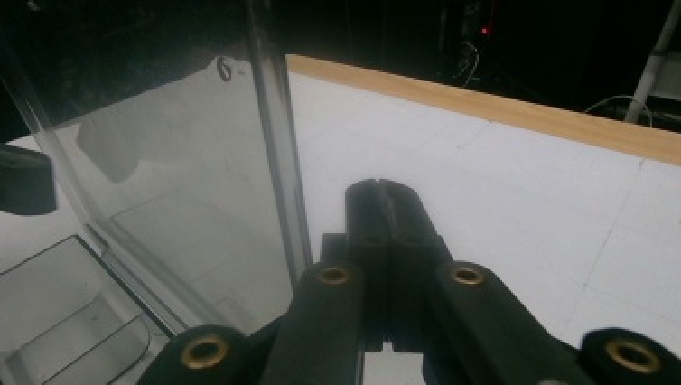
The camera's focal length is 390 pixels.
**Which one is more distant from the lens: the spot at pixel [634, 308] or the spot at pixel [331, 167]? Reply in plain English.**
That's the spot at pixel [331, 167].

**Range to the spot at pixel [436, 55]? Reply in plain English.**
Somewhere near 65.5 inches.

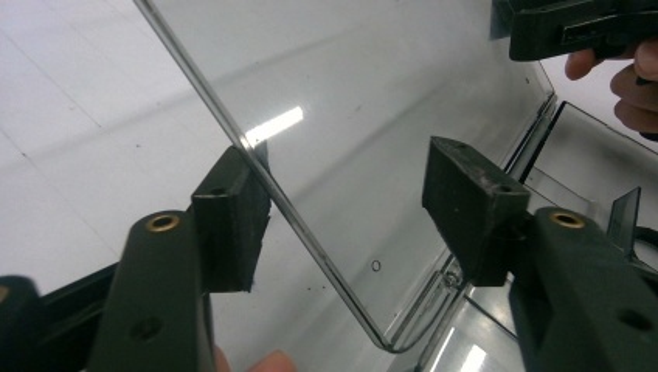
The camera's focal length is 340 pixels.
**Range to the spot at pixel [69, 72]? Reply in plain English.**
Somewhere near 6.9 inches.

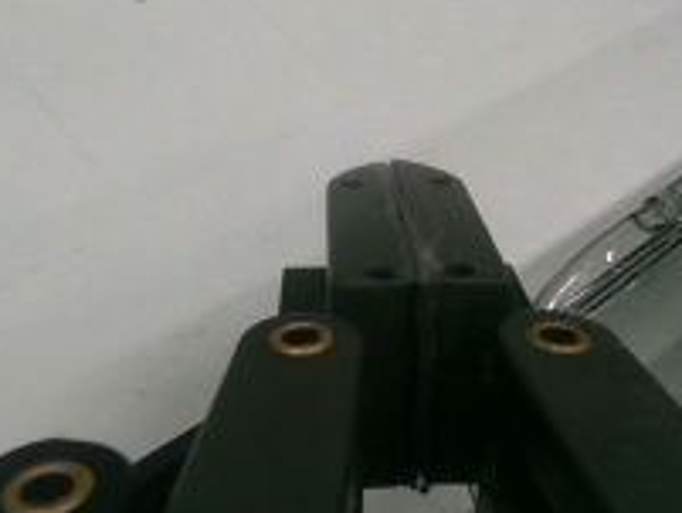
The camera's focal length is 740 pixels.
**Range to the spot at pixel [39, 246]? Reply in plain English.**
Somewhere near 5.6 inches.

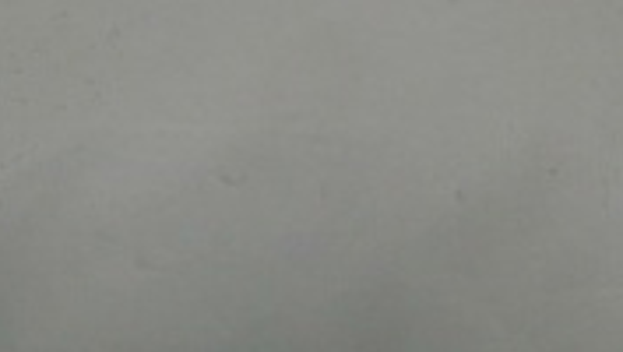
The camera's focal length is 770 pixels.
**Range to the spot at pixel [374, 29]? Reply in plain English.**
Somewhere near 7.2 inches.

